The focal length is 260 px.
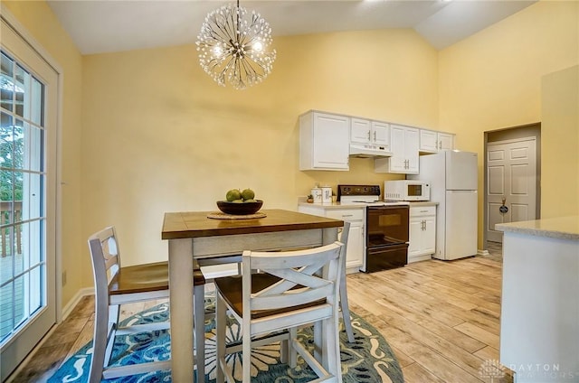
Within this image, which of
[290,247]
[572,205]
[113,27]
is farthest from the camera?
[572,205]

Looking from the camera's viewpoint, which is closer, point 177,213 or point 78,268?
point 177,213

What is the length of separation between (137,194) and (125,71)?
130cm

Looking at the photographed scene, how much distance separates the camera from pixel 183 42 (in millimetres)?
2902

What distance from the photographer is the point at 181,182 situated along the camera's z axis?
9.80 ft

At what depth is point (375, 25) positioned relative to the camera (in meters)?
4.03

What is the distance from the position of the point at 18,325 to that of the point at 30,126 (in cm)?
128

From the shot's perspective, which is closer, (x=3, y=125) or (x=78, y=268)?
(x=3, y=125)

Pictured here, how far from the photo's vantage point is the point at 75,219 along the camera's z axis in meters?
2.46

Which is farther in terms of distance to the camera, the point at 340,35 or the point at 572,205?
the point at 340,35

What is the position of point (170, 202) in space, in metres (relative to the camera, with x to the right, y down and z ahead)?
(-1.34, 0.13, 2.95)

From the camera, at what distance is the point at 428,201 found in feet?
13.4

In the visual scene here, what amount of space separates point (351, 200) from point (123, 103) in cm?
307

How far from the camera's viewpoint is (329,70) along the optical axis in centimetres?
386

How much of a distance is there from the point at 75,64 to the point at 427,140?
4.68 meters

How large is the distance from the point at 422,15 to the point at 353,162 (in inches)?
99.9

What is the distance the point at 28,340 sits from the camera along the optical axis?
5.49 feet

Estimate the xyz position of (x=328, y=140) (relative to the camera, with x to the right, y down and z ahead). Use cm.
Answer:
(53, -68, 348)

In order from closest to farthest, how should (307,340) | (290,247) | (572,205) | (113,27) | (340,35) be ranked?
(290,247) → (307,340) → (113,27) → (572,205) → (340,35)

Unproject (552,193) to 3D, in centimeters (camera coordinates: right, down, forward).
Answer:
(315, 3, 312)

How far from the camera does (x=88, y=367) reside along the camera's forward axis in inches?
62.7

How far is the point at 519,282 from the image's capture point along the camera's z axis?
4.60 ft

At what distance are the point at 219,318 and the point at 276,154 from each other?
2416 mm
